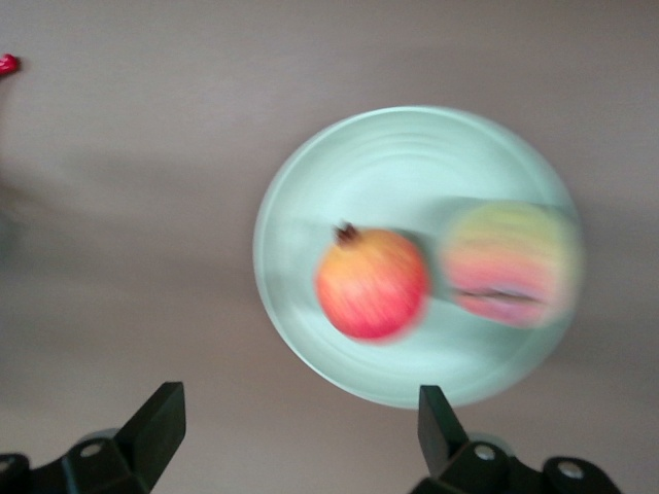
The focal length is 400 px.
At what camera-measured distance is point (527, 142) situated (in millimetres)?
264

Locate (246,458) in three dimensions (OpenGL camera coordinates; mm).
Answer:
(-83, -204, -384)

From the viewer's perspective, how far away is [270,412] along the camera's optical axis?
36.6 centimetres

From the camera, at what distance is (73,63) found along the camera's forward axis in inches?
13.30

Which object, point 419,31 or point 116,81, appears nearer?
point 419,31

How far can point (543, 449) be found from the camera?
309 millimetres

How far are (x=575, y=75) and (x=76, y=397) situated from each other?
529 millimetres

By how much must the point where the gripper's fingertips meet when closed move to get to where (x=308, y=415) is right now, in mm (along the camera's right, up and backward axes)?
(-10, -90, -193)

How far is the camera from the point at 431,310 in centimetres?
30.7

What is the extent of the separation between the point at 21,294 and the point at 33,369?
84 mm

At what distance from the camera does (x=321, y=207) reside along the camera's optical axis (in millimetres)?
305

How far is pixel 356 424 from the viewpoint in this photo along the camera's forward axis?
1.137 ft

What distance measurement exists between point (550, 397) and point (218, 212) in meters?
0.298

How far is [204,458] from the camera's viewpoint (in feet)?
1.300

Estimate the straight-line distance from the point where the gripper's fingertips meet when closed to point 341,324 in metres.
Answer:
0.074

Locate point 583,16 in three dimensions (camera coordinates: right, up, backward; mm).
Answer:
(158, 146, -248)

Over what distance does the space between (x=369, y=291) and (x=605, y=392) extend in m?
0.208

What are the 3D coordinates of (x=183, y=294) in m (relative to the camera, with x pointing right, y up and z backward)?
(-0.134, -0.042, -0.359)

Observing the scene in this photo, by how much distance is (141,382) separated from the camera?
0.393 m

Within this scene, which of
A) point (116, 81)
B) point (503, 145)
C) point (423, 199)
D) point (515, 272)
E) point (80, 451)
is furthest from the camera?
point (116, 81)

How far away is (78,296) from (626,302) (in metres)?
0.465

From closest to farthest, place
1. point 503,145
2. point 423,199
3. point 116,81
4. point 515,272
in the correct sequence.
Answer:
1. point 515,272
2. point 503,145
3. point 423,199
4. point 116,81

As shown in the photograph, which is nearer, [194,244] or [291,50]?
[291,50]

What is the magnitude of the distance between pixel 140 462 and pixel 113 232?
0.975 ft

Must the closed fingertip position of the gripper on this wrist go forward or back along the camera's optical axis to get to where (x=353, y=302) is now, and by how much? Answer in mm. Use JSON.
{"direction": "forward", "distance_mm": 59}

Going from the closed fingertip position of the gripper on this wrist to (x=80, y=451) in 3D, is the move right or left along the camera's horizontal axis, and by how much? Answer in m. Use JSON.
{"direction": "left", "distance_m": 0.055}

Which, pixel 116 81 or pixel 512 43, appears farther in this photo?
pixel 116 81
